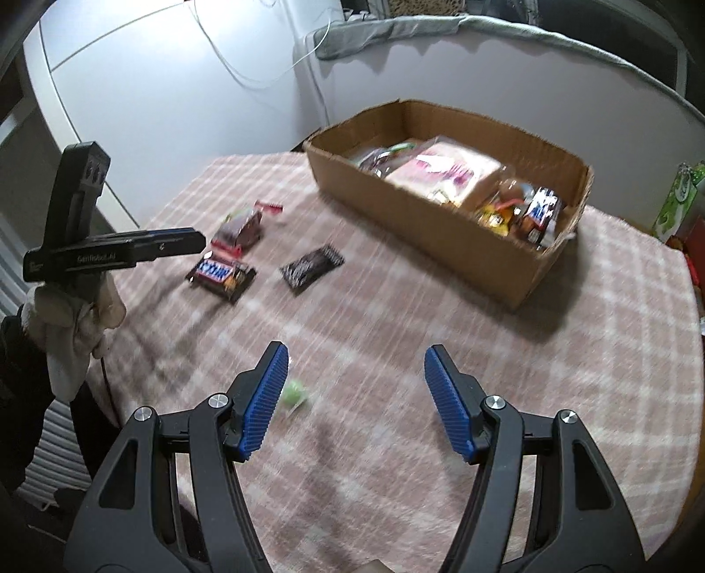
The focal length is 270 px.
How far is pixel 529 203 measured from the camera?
0.646 ft

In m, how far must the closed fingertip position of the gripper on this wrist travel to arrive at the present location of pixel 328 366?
0.056

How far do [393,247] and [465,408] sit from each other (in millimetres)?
174

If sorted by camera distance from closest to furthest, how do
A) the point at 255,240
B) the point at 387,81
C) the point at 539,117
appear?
the point at 255,240 → the point at 539,117 → the point at 387,81

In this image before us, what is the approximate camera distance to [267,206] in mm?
276

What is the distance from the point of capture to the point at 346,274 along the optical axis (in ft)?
0.738

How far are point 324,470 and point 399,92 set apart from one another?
76.8 cm

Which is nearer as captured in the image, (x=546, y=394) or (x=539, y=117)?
(x=546, y=394)

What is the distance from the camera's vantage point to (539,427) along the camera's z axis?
6.2 centimetres

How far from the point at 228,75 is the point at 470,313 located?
660mm

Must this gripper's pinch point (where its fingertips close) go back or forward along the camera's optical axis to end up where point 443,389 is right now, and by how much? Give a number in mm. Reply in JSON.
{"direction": "back", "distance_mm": 39}

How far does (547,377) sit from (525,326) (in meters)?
0.041

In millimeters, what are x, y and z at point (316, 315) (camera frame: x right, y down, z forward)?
(-29, 28, 206)

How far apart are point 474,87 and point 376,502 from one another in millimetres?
741

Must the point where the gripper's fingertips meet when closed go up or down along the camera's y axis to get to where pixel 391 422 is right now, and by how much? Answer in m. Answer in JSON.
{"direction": "down", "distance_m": 0.050}

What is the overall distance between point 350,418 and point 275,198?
0.268 meters

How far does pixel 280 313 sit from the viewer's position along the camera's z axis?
0.214 metres

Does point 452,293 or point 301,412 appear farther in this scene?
point 452,293

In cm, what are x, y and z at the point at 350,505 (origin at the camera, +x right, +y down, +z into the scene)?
(-0.1, 13.2, 11.7)

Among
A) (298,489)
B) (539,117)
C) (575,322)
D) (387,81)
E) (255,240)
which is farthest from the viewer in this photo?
(387,81)

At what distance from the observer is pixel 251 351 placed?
194mm

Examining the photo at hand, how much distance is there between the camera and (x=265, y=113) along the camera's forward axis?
58.5 cm

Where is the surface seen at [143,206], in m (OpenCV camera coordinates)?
(-0.399, -0.136, 0.390)

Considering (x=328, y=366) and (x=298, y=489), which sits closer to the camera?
(x=298, y=489)

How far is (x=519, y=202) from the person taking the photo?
201mm

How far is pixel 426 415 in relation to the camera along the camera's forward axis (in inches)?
5.68

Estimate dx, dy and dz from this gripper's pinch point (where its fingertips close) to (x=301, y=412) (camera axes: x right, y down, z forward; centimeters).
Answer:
(-3.5, 5.1, 3.0)
